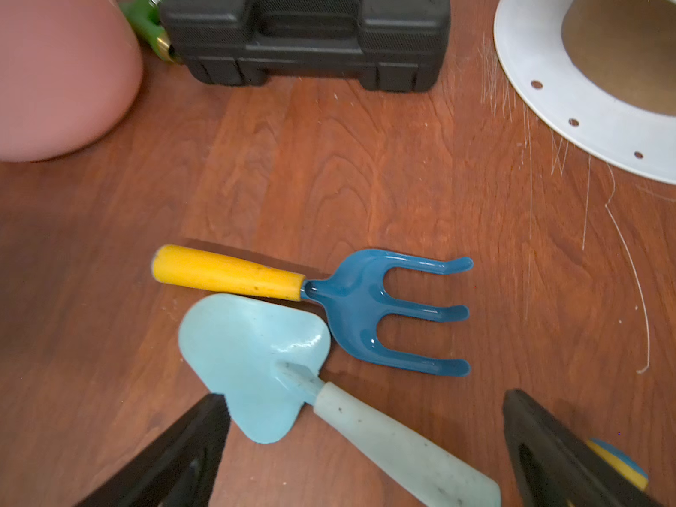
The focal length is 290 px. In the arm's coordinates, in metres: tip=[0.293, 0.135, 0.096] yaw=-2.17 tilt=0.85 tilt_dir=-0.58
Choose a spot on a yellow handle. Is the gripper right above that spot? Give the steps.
Yellow handle: pixel (181, 266)
Going straight down, the gripper lands at: (374, 393)
Gap right in the image ≈ -0.130 m
Gap up in the image ≈ 0.073 m
Image right, in the arm's axes = (cos(yaw), sin(yaw)) = (cos(-2.17), sin(-2.17)) = (-0.564, -0.826)
Image up, in the arm's axes = (-sin(yaw), cos(yaw)) = (0.826, -0.564)
Move = gap right · image right + gap up · image up = -0.130 · (-0.564, -0.826) + 0.073 · (0.826, -0.564) = (0.134, 0.066) m
Goal = tip + move = (0.293, 0.135) + (0.134, 0.066) = (0.427, 0.201) m
Distance to move = √(0.134² + 0.066²) = 0.149 m
Lined up (within 0.02 m)? 0.149 ≥ 0.02, so no
